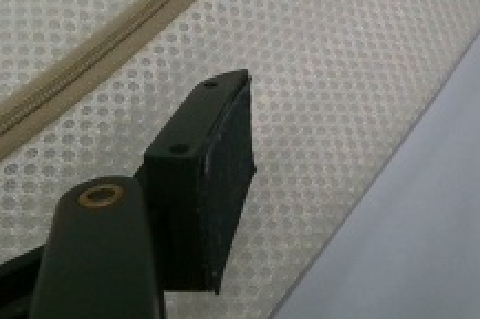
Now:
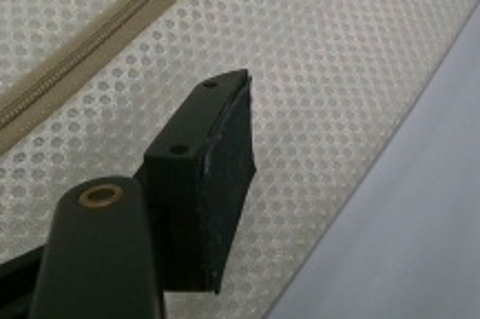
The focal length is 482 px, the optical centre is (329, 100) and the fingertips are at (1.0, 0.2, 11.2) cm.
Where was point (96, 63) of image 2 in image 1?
[115, 60]
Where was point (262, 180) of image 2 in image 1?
[270, 183]
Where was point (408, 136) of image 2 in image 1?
[422, 136]
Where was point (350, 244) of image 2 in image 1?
[357, 248]
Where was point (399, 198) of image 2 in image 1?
[408, 199]
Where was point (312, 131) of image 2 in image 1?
[325, 130]
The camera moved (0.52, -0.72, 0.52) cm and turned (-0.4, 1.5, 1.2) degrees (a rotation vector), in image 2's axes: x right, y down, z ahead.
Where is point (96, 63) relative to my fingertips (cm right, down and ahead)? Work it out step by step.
Same point in image 1: (115, 60)
Lens distortion: small
Without the rotation = (115, 60) rotated by (0.4, -1.5, -1.2) degrees = (99, 61)
Disparity in x = 99 - 96 = 3 px, too small to triangulate
Depth by eye ≈ 13.3 cm
Right of the camera = (x - centre x) · depth / focal length = (96 - 329) · 13.3 / 482 = -6.4 cm
Down from the camera = (y - centre y) · depth / focal length = (63 - 100) · 13.3 / 482 = -1.0 cm
Offset = (right, down, depth) - fingertips = (-6.4, -1.0, 13.3) - (1.0, 0.2, 11.2) = (-7.4, -1.2, 2.1) cm
Between the fingers? no
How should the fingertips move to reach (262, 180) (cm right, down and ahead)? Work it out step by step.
Same point in image 1: (270, 183)
Lens distortion: small
Without the rotation = (270, 183) rotated by (0.4, -1.5, -1.2) degrees = (259, 181)
Disparity in x = 259 - 262 = -3 px, too small to triangulate
Depth by eye ≈ 13.8 cm
Right of the camera = (x - centre x) · depth / focal length = (262 - 329) · 13.8 / 482 = -1.9 cm
Down from the camera = (y - centre y) · depth / focal length = (180 - 100) · 13.8 / 482 = 2.3 cm
Offset = (right, down, depth) - fingertips = (-1.9, 2.3, 13.8) - (1.0, 0.2, 11.2) = (-2.9, 2.1, 2.6) cm
Between the fingers? no
